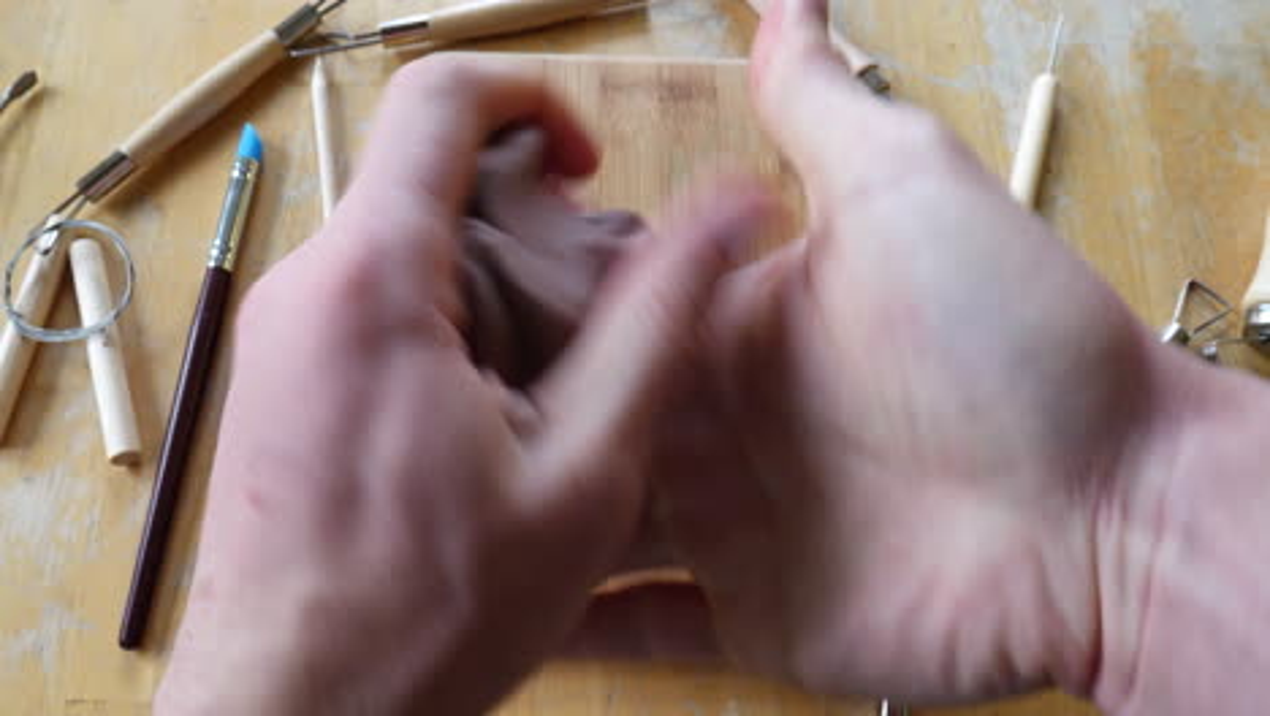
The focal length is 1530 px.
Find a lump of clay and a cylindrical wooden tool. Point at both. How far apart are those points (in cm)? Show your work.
Lump of clay: pixel (530, 259), depth ≈ 43.4 cm
Cylindrical wooden tool: pixel (104, 356), depth ≈ 50.6 cm
Offset across the image ≈ 14.8 cm
Depth offset = 50.6 − 43.4 = 7.2 cm
Total distance = √(offset across the image² + depth offset²) = √(14.8² + 7.2²) = 16.5 cm
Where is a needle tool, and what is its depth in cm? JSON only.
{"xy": [1037, 128], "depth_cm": 54.7}
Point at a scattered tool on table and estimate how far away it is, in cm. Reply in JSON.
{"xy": [191, 386], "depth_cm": 50.3}
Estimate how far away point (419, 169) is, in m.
0.406
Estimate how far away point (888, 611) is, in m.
0.428
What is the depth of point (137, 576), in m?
0.478
